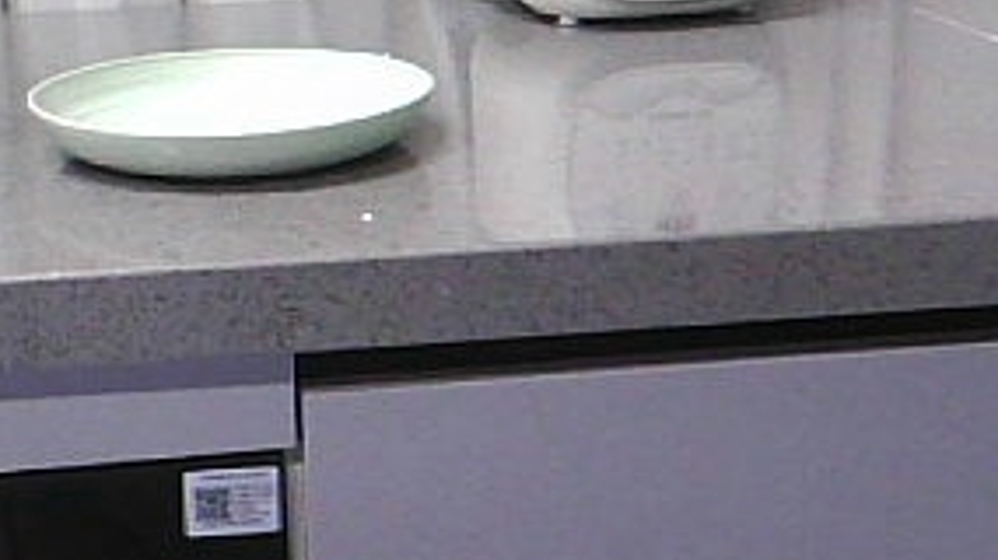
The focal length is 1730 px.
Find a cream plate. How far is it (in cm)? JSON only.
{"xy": [145, 106], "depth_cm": 89.8}
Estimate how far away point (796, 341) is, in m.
0.729
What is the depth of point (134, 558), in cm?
71.8
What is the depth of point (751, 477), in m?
0.741
